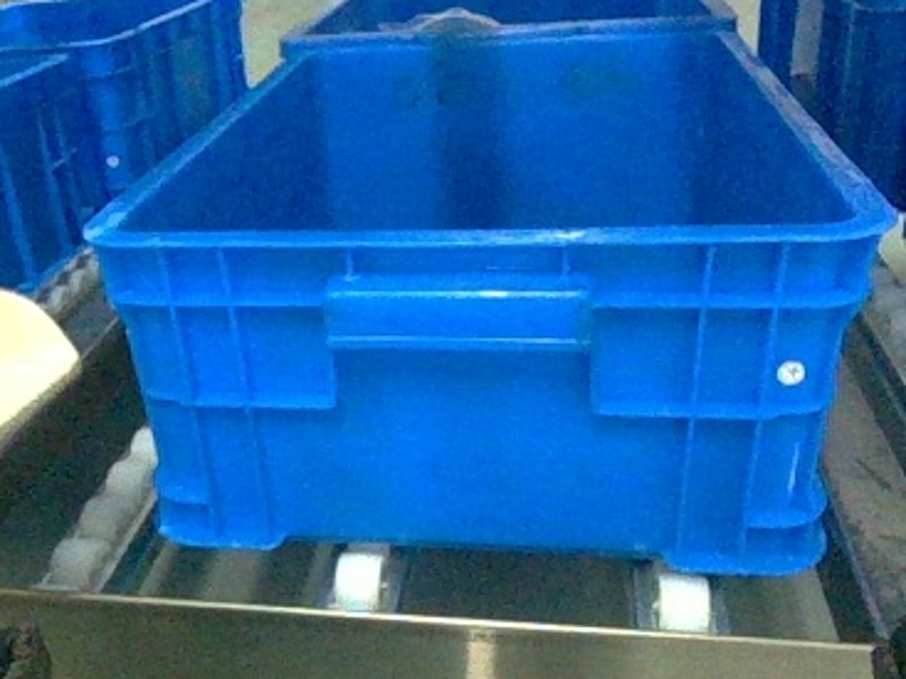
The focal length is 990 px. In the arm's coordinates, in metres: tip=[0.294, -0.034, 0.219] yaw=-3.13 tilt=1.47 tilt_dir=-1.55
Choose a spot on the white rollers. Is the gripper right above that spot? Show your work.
White rollers: at (356, 579)
Where the gripper would land: below the picture
Offset right in the picture ~ -0.038 m
Offset up in the picture ~ 0.258 m
Picture right, in the arm's axes = (cos(yaw), sin(yaw)) = (cos(-3.13), sin(-3.13)) = (-1.000, -0.012)
Picture up, in the arm's axes = (-sin(yaw), cos(yaw)) = (0.012, -1.000)
Move = offset right * picture right + offset up * picture up = -0.038 * (-1.000, -0.012) + 0.258 * (0.012, -1.000) = (0.041, -0.258) m
Goal = tip + move = (0.294, -0.034) + (0.041, -0.258) = (0.335, -0.292) m
Distance to move = sqrt(0.041**2 + (-0.258)**2) = 0.261 m
Lined up (within 0.02 m)? 0.261 >= 0.02, so no
